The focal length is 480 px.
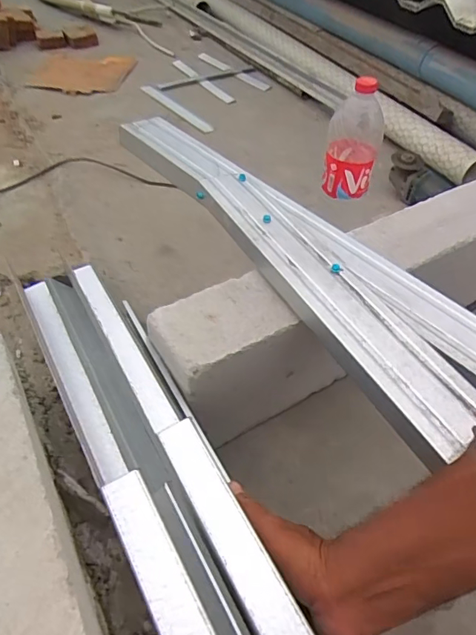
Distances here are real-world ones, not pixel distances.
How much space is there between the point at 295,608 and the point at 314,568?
39mm

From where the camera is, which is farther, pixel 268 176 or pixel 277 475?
pixel 268 176

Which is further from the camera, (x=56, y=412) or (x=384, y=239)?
(x=384, y=239)

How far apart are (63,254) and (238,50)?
1045mm

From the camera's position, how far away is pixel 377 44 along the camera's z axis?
4.313 feet

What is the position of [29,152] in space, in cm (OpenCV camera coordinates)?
(-49.0, -38.6, 113.5)

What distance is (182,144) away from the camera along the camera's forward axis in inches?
28.58

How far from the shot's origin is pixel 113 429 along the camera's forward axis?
0.47 meters

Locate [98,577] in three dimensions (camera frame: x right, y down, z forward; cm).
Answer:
(-10.5, 19.6, 36.4)

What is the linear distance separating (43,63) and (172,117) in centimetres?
54.7

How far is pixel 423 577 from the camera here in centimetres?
31.4

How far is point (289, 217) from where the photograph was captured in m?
0.61

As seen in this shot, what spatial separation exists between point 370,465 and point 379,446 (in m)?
0.03

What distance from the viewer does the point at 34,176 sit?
1.08 metres

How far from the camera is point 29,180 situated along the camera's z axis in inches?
42.02

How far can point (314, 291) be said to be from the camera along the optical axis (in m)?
0.52

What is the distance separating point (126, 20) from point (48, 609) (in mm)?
1961

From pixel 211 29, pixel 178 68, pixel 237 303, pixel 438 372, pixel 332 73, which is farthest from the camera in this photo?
pixel 211 29

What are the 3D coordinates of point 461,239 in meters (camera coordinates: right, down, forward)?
(0.301, -0.105, 0.652)

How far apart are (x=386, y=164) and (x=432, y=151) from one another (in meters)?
0.10

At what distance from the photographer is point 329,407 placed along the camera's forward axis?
692 mm

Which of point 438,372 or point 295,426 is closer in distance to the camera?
point 438,372

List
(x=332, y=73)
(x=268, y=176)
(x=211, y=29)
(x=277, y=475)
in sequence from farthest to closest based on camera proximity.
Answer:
(x=211, y=29) > (x=332, y=73) > (x=268, y=176) > (x=277, y=475)
